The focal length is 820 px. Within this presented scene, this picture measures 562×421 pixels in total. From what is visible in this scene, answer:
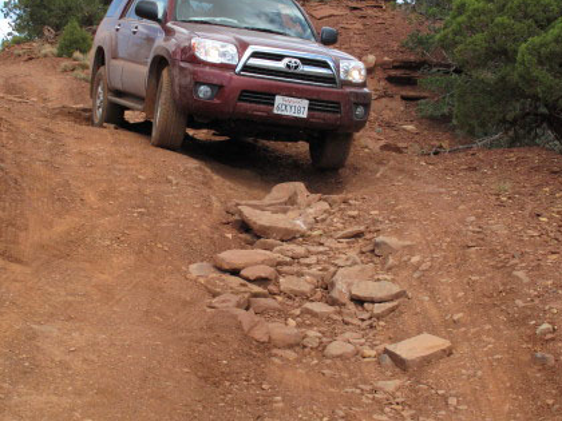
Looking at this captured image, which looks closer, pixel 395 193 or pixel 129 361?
pixel 129 361

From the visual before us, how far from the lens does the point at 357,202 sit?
7436 mm

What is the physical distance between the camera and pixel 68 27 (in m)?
24.1

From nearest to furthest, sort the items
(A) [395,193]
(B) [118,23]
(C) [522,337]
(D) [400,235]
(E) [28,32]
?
1. (C) [522,337]
2. (D) [400,235]
3. (A) [395,193]
4. (B) [118,23]
5. (E) [28,32]

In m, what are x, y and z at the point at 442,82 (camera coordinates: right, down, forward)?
(2.58, -2.06, 13.27)

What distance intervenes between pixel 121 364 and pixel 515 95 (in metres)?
7.14

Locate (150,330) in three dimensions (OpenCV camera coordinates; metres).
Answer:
(-0.73, 0.67, 4.61)

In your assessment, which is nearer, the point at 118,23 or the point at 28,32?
the point at 118,23

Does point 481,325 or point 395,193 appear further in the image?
point 395,193

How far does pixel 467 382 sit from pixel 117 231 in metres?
2.78

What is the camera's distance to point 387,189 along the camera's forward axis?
26.0 ft

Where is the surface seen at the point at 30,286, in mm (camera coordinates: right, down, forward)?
(-1490, 454, 4848)

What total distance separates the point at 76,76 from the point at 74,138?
11881mm

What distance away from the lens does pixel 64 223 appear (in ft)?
19.5

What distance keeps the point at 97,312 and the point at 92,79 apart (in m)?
6.63

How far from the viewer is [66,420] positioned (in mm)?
3518

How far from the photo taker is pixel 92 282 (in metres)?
5.14

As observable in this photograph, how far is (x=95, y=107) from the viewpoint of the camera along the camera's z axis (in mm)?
10562

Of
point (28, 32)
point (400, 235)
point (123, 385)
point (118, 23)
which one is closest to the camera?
point (123, 385)

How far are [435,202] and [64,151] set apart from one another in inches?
132

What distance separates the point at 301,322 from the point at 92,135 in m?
4.06

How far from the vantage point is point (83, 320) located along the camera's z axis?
4.57 meters

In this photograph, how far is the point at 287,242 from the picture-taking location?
6.55 metres
